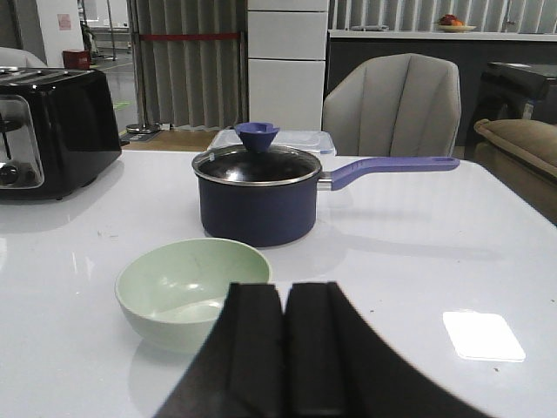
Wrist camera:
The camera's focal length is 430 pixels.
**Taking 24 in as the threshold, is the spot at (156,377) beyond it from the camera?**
No

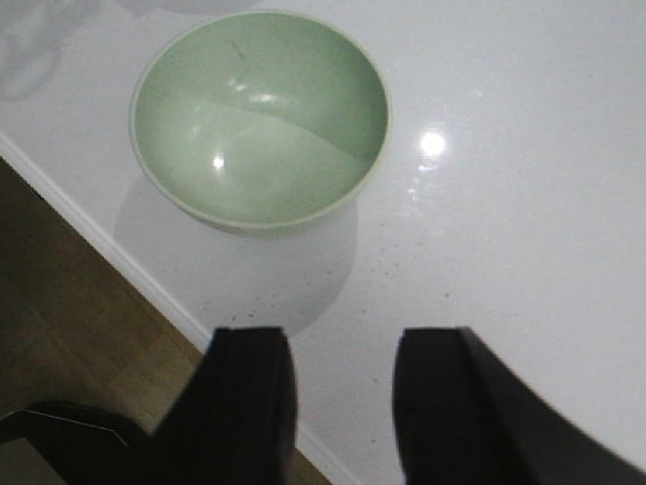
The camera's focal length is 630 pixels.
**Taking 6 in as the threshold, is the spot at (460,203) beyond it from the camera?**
Yes

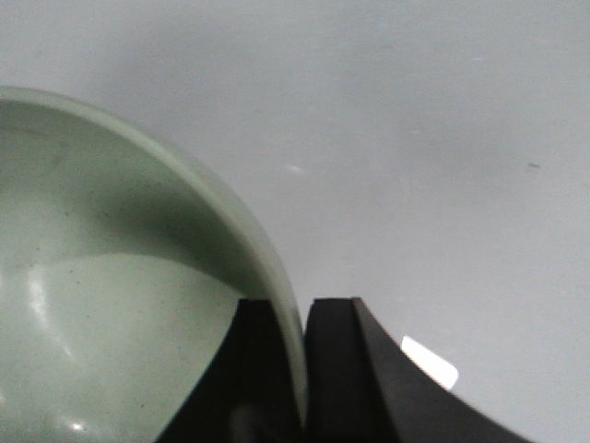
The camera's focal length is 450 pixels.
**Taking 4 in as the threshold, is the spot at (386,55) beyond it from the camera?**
Yes

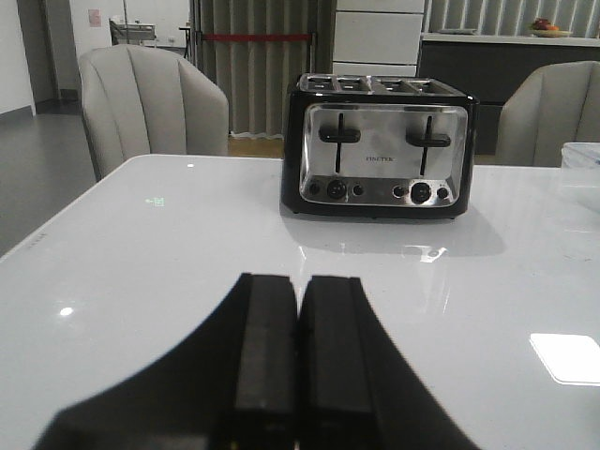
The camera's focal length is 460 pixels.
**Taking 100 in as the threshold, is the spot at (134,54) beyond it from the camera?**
No

